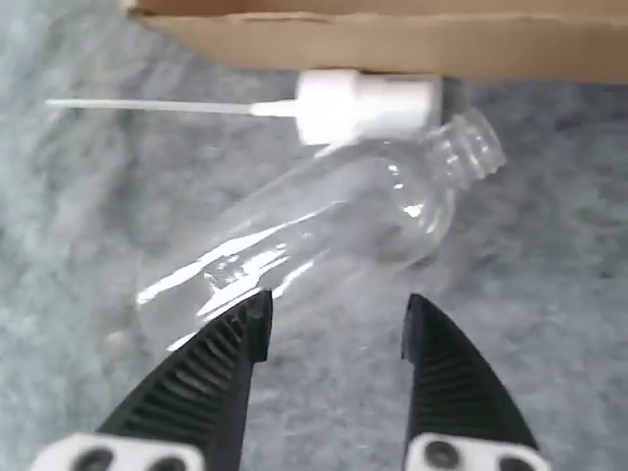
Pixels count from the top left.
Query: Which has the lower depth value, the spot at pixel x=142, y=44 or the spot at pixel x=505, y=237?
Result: the spot at pixel x=505, y=237
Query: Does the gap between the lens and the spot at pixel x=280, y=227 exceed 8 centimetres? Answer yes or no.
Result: yes
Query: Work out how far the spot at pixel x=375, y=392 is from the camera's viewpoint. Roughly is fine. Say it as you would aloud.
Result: fifteen centimetres
